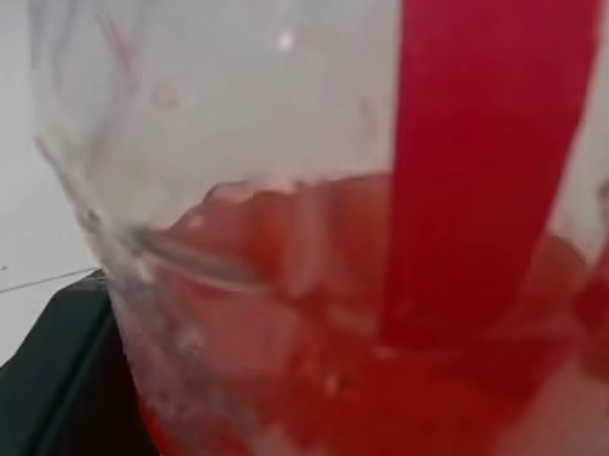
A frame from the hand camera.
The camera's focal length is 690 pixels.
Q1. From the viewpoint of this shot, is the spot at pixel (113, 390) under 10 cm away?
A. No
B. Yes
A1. B. Yes

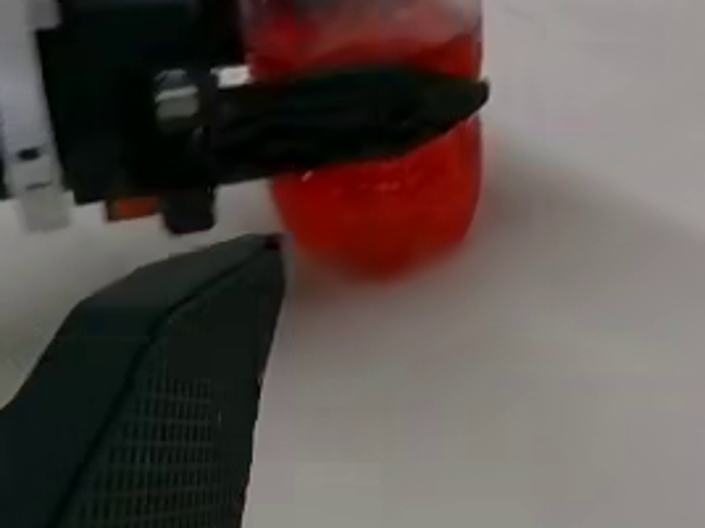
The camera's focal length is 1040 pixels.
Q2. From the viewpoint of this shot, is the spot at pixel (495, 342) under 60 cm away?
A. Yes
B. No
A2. A. Yes

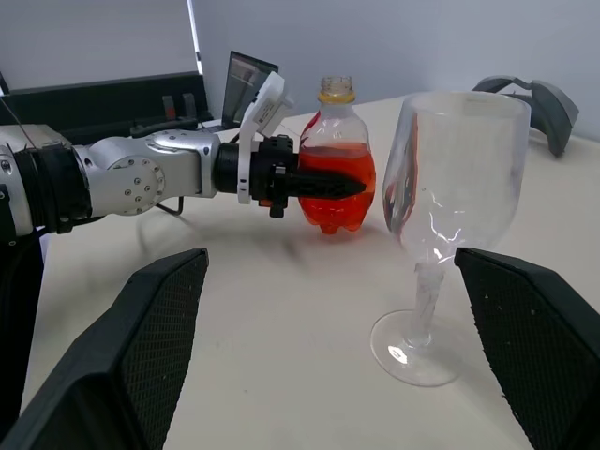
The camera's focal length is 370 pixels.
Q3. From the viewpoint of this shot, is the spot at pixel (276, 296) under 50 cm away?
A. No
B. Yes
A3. B. Yes

